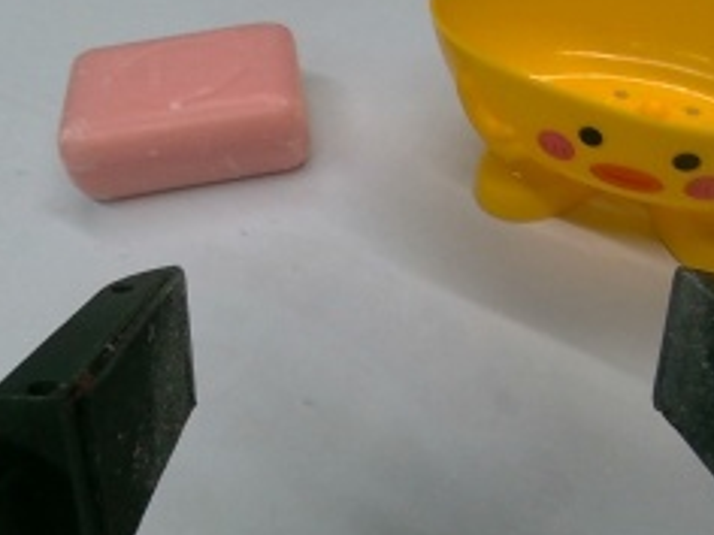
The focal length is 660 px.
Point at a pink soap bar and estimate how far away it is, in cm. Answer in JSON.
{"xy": [183, 116], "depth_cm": 20.0}
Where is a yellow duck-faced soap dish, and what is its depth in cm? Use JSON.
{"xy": [700, 83], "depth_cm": 18.9}
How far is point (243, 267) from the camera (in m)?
0.198
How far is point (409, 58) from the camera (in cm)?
25.4
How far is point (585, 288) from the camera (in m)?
0.185
